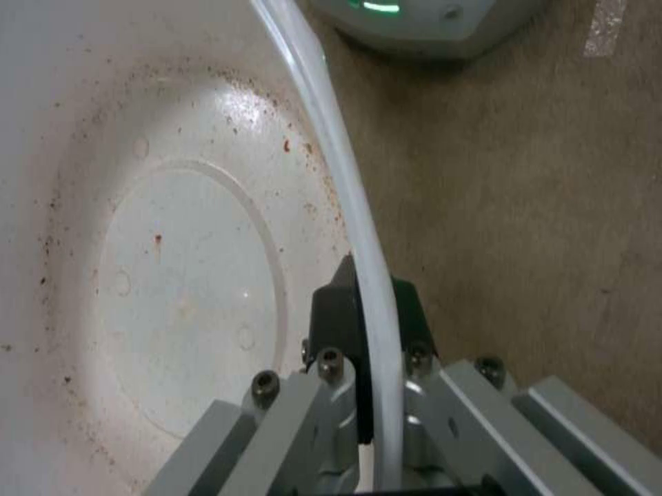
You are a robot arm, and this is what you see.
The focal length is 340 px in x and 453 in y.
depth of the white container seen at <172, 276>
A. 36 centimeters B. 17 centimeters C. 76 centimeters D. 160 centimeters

B

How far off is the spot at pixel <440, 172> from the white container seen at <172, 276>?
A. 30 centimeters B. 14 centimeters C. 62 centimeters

C

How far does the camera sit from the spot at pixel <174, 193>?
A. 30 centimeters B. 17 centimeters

B

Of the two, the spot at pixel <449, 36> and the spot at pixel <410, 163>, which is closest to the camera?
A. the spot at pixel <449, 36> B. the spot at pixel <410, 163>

A

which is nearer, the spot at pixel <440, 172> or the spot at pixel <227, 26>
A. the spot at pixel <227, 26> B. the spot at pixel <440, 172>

A

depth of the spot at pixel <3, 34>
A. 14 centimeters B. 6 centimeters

A

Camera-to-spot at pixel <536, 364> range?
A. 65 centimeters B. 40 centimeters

A

